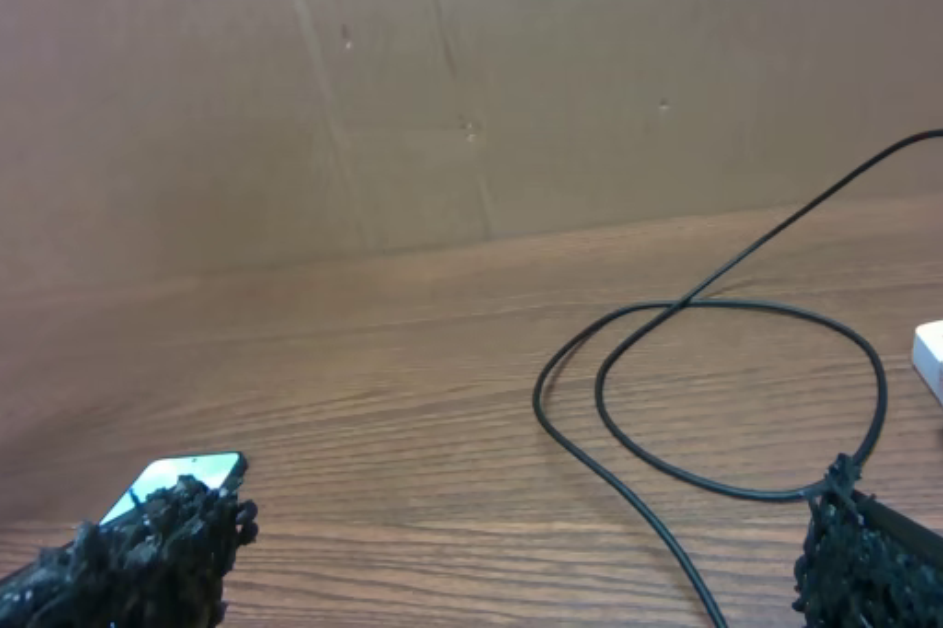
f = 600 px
How distant is the phone at 218,468 from the gripper fingertips in cm?
Answer: 36.5 centimeters
